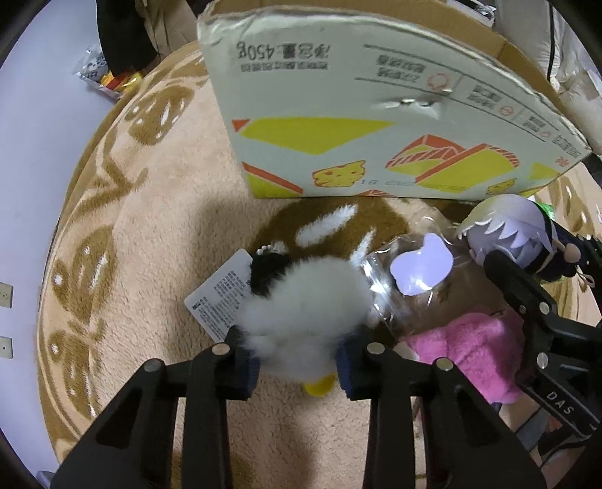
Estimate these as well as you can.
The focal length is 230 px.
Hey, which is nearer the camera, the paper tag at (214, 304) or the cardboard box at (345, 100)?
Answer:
cardboard box
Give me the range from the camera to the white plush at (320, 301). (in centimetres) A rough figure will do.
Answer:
9
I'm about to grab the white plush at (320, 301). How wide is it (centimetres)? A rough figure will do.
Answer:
4
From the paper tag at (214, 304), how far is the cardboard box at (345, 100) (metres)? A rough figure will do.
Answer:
0.12
